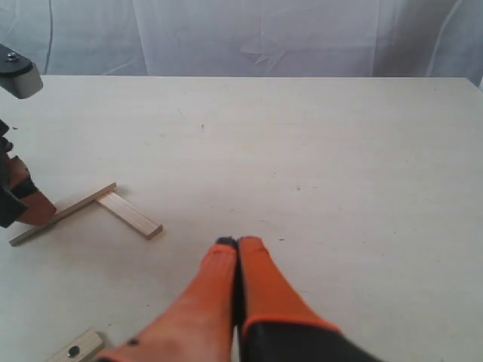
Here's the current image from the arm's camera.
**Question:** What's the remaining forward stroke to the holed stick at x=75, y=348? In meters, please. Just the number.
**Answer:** 0.109

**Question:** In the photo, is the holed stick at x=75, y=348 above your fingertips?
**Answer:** no

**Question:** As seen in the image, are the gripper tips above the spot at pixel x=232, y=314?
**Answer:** yes

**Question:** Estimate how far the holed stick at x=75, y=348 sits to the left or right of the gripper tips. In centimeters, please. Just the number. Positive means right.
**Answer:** -11.8

